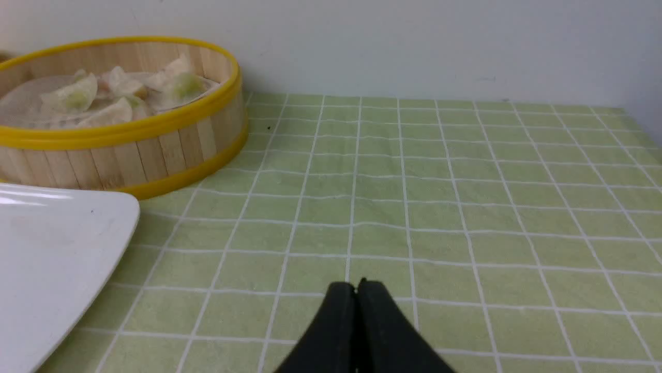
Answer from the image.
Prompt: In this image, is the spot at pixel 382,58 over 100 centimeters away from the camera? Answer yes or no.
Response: no

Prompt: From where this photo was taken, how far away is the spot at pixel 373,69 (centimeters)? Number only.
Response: 59.1

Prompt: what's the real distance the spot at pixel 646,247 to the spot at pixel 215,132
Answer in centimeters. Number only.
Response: 38.0

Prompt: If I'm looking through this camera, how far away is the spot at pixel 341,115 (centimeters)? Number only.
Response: 56.6

